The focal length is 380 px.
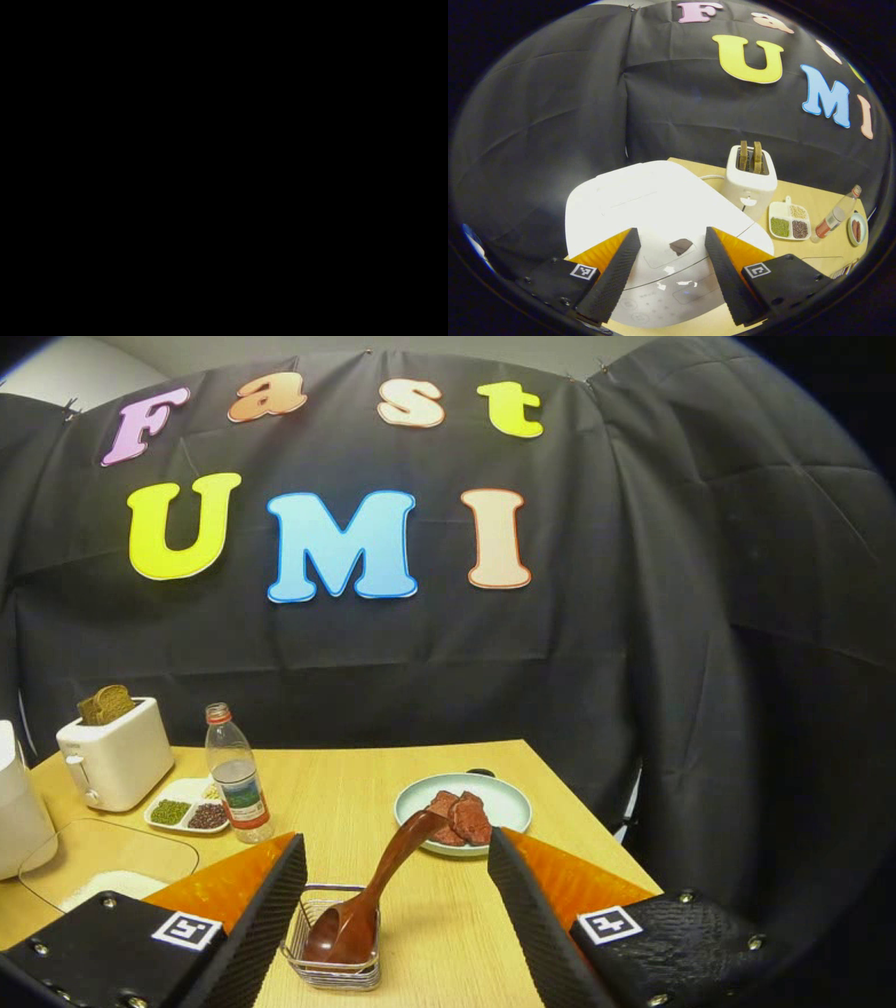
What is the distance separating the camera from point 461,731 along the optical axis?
38.33 inches

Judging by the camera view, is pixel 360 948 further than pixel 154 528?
No

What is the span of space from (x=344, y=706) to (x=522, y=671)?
0.480 metres

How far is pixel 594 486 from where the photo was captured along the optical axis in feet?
2.920

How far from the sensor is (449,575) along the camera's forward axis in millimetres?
916

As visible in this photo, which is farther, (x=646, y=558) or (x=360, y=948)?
(x=646, y=558)

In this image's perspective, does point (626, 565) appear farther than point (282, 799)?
Yes

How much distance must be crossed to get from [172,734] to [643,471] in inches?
59.87

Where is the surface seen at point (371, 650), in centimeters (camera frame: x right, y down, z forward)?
(-18.7, -6.2, 90.4)

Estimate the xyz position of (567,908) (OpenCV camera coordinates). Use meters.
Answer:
(0.035, 0.071, 0.076)

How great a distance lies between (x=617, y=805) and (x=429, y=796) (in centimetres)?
59.7

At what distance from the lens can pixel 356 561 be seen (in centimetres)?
86.1

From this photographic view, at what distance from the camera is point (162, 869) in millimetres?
304

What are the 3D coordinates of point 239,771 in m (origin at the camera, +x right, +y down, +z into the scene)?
(-0.258, 0.141, 0.394)

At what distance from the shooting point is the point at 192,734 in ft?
2.660

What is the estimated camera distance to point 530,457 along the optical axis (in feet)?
2.990

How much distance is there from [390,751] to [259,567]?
599 mm

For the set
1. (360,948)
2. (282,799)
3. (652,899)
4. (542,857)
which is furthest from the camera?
(282,799)

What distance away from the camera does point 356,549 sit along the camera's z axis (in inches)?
33.68

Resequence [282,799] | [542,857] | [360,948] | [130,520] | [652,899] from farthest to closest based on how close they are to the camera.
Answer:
[130,520] > [282,799] > [360,948] > [542,857] > [652,899]

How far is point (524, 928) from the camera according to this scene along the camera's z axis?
85mm

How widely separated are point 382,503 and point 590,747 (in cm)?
90.0

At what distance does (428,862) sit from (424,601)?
2.271 ft
